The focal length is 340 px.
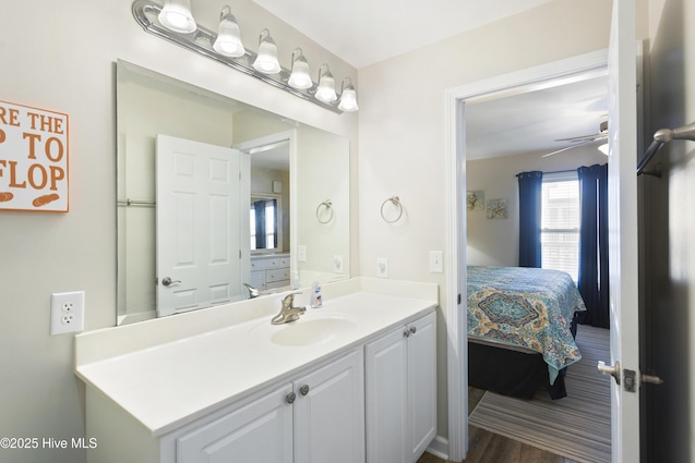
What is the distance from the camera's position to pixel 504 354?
2617 millimetres

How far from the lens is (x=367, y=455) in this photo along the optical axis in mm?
1368

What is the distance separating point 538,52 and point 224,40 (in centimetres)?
144

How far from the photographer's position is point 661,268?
1.15 metres

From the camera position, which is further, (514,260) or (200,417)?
(514,260)

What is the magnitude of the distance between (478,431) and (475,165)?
4.40 metres

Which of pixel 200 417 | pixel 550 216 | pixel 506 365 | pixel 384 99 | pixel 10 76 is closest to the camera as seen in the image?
pixel 200 417

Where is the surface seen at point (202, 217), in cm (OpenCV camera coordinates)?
(-62, -6, 144)

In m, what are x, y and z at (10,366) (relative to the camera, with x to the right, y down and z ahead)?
(-0.95, 0.38, 0.96)

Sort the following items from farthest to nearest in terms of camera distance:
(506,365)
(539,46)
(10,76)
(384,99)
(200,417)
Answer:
(506,365)
(384,99)
(539,46)
(10,76)
(200,417)

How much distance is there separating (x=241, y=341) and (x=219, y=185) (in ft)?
2.24

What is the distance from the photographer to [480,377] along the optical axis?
8.90 feet

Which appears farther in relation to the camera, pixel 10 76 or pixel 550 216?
pixel 550 216

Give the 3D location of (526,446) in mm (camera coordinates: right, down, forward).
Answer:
(1057, 1270, 1994)

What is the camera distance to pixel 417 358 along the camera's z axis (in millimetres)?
1708

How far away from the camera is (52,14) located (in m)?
1.03

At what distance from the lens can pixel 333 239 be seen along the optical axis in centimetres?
210

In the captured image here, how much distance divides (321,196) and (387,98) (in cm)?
74

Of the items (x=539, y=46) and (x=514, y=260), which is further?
(x=514, y=260)

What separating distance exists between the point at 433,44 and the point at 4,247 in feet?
6.80

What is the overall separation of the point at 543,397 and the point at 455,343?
1.29 meters

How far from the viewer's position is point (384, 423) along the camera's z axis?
4.79ft

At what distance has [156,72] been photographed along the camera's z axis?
4.14 ft
